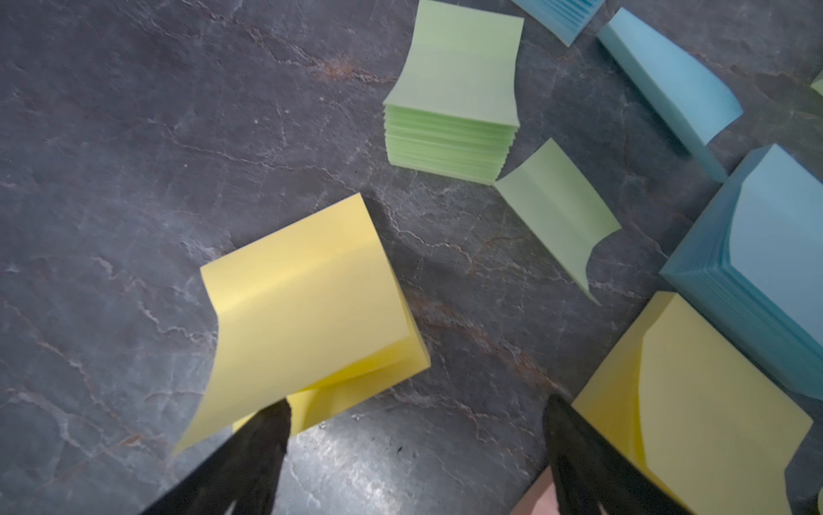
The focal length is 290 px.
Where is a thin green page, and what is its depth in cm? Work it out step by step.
Location: (547, 190)
Edge pixels: (543, 244), (599, 196)
Apparent size = √((599 - 543)² + (244 - 196)²) = 74 px
Real size ≈ 3.6 cm
Distance = focal length · real size / apparent size = 290 · 3.6 / 74 = 14.1 cm
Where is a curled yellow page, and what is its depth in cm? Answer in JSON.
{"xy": [675, 398], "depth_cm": 11.6}
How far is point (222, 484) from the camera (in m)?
0.064
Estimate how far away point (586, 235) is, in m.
0.140
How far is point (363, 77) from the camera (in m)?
0.147
